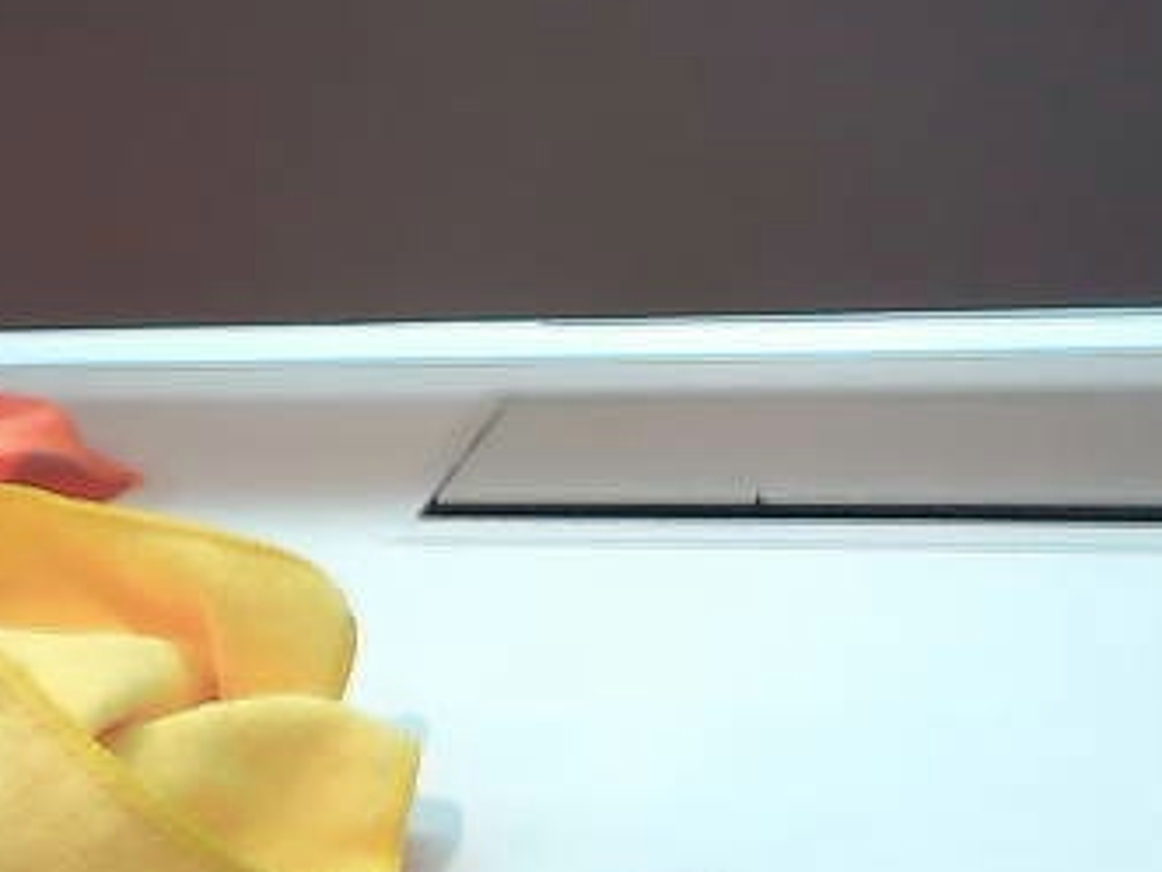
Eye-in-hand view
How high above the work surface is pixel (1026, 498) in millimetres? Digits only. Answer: 0
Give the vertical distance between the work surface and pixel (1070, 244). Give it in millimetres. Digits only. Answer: 48
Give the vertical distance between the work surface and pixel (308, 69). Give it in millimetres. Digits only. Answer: 132
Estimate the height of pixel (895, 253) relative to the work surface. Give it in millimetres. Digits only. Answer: 47
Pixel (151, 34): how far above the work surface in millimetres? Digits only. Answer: 150
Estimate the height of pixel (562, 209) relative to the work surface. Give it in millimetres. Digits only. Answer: 70
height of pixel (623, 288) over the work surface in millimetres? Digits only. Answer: 35
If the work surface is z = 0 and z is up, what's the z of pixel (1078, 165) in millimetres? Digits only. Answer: 79
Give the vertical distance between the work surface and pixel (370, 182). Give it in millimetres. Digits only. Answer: 84
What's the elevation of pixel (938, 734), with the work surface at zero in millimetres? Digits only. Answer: 0
